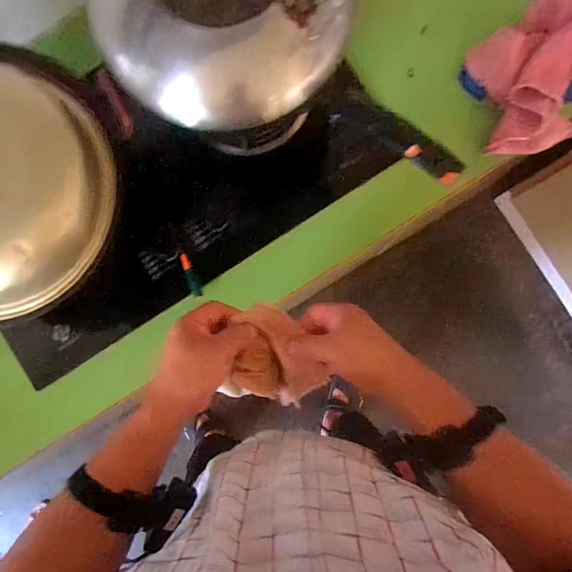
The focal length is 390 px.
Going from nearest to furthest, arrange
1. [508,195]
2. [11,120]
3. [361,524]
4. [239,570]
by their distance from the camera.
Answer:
[239,570] → [361,524] → [11,120] → [508,195]

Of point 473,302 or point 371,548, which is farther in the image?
point 473,302

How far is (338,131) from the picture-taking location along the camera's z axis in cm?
68.9

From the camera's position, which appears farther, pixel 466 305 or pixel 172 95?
pixel 466 305

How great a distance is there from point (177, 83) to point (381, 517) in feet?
1.85

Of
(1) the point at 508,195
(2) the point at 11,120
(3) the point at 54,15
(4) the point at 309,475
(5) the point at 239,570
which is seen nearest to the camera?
(5) the point at 239,570

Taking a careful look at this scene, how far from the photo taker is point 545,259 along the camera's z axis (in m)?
1.36

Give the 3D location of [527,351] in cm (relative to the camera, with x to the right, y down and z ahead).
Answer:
(85.1, 24.7, 139.2)

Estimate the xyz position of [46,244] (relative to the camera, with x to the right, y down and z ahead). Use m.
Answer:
(-0.297, -0.046, 0.481)

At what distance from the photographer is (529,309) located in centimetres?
138.8

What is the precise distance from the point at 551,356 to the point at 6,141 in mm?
1608

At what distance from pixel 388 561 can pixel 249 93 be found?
0.56m

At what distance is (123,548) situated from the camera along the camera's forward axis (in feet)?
1.14

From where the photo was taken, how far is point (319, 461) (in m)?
0.34

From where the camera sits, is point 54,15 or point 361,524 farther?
point 54,15

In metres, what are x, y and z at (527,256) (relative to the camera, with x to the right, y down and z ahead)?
(0.823, -0.083, 1.393)

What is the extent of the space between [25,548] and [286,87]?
589mm

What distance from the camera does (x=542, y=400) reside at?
135.5cm

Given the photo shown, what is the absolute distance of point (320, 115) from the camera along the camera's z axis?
2.216ft

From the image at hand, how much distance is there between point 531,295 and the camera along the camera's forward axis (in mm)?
1392

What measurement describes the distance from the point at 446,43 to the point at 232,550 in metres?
0.77

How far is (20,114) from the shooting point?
1.643ft
